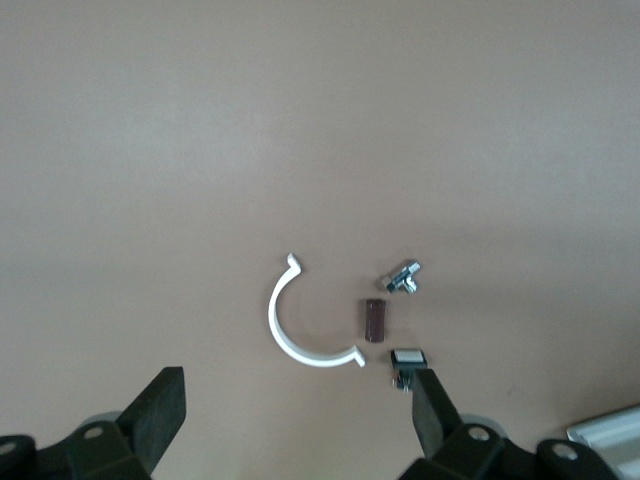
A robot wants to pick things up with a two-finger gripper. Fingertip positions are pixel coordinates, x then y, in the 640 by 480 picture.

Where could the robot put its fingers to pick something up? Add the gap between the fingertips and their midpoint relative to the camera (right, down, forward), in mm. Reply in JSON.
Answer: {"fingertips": [[385, 369], [431, 361]], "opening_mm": 72, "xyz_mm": [133, 187, 599]}

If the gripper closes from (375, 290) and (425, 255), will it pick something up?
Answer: Yes

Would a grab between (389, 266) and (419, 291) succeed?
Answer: Yes

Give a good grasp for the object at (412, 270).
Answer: [[379, 290], [422, 257]]

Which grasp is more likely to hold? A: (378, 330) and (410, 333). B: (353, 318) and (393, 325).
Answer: B

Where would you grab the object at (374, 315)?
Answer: [[358, 318], [389, 318]]

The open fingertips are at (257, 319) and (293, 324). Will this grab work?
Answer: Yes

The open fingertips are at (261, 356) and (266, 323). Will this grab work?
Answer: No

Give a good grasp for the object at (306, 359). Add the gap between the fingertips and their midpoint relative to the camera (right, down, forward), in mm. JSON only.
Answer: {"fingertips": [[273, 342], [290, 331]], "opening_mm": 31, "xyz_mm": [-63, 142, 596]}

